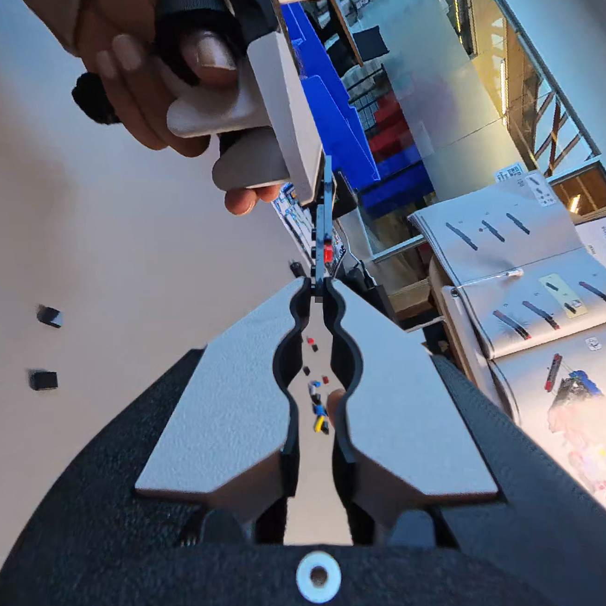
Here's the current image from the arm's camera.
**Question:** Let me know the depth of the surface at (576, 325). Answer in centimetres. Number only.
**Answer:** 43.9

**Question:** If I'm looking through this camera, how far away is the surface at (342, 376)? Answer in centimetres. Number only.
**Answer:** 10.9

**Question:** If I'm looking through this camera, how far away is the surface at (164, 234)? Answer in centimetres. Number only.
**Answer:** 28.6

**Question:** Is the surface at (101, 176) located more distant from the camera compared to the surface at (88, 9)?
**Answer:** yes

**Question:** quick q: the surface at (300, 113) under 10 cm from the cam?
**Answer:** no

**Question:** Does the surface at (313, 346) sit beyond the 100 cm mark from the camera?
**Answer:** no

